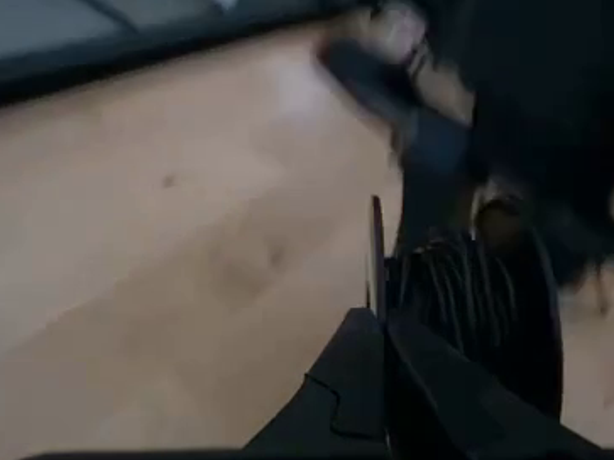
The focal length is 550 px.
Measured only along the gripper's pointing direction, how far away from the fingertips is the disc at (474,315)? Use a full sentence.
The fingertips would draw even with the disc at (474,315) after a forward move of 15 mm.

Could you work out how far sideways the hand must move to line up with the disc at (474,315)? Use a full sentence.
Laterally, the disc at (474,315) lies away from the gripper tips by 22 mm to the right.

